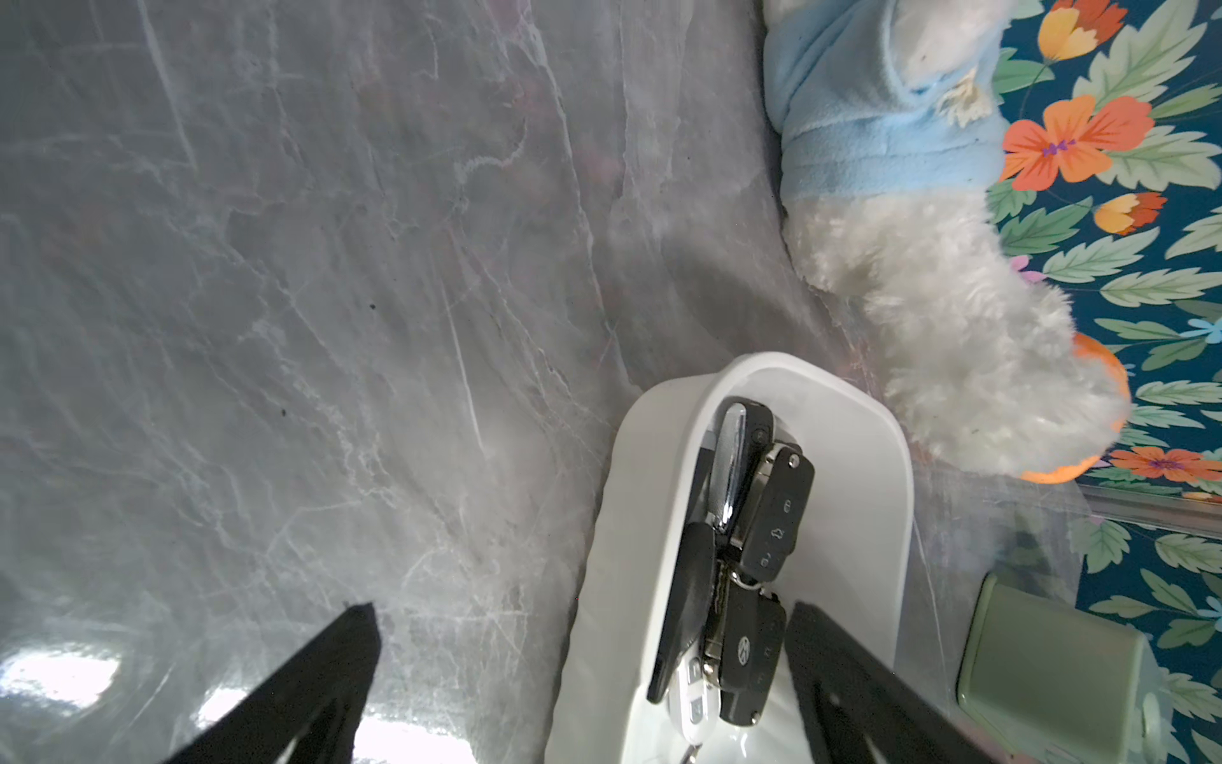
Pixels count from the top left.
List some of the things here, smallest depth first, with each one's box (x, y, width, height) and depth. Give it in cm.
1. white plush dog: [764, 0, 366, 476], 17.4 cm
2. black car key: [647, 523, 71, 181], 20.0 cm
3. black car key: [727, 443, 88, 140], 21.0 cm
4. black car key: [719, 571, 44, 121], 21.6 cm
5. black car key: [707, 399, 68, 137], 22.4 cm
6. black car key: [720, 590, 67, 136], 23.3 cm
7. white plastic bin: [545, 353, 368, 411], 23.6 cm

